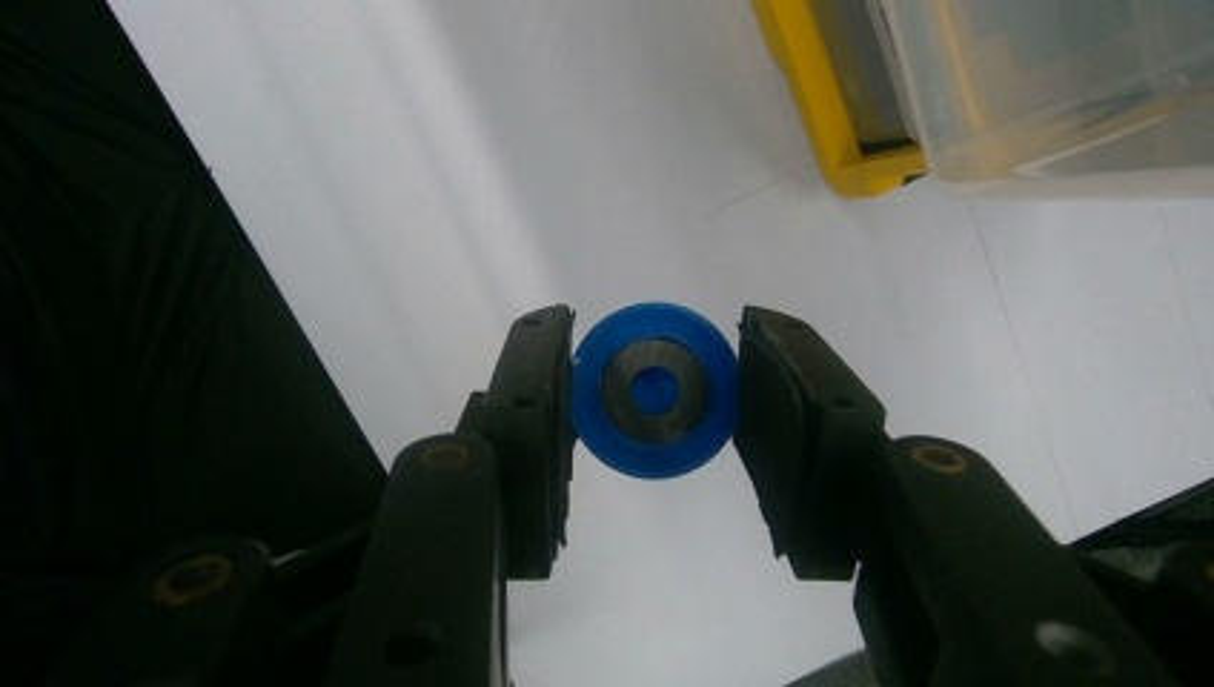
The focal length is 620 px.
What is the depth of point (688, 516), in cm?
35.8
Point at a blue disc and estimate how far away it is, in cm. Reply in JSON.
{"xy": [654, 364], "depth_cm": 8.9}
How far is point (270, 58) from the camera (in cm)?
29.0
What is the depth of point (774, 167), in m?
0.320
